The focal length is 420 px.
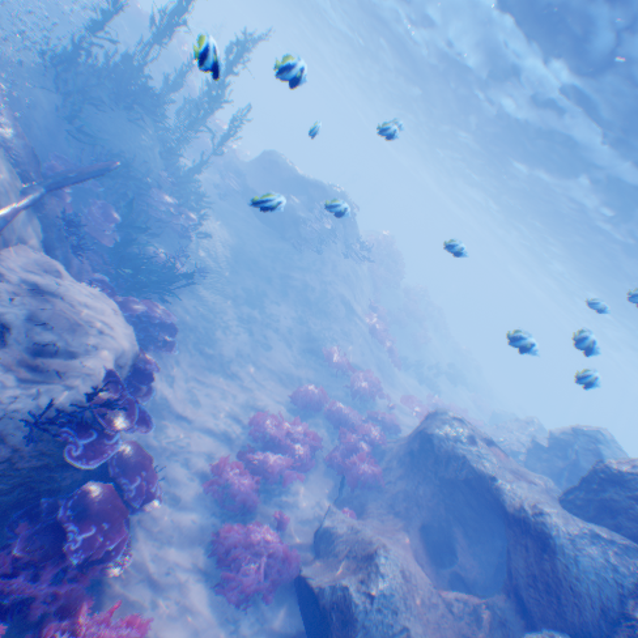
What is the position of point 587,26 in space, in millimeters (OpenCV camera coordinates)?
(7320, -7965, 10421)

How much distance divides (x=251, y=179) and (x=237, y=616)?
19641 millimetres

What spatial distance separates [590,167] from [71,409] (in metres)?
19.8

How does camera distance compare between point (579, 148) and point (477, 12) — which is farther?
point (579, 148)

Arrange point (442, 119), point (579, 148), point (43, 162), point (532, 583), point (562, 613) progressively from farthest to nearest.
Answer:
point (442, 119) > point (579, 148) > point (43, 162) > point (532, 583) > point (562, 613)

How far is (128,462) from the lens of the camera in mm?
7301

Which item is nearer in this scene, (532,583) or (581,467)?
(532,583)

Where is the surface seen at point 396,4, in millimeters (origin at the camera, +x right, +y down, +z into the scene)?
(3673, -14814, 18289)

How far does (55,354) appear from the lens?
6.48m

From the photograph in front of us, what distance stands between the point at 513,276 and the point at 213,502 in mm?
64885

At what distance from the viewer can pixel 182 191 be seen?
16.6 meters

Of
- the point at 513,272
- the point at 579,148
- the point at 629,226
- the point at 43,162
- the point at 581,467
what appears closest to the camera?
the point at 43,162

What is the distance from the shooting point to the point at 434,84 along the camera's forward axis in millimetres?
22890

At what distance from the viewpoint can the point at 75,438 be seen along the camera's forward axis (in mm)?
5751

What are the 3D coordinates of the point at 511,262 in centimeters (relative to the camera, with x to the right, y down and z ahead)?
(2553, -769, 5367)

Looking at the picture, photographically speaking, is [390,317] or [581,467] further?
[390,317]

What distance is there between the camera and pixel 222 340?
1446 cm

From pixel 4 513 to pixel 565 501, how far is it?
10257 millimetres

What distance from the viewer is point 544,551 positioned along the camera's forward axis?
7.47m

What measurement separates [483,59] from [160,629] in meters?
20.3

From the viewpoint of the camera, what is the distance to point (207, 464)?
10238mm

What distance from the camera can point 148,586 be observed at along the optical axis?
708 cm

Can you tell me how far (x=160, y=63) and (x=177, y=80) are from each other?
1002cm
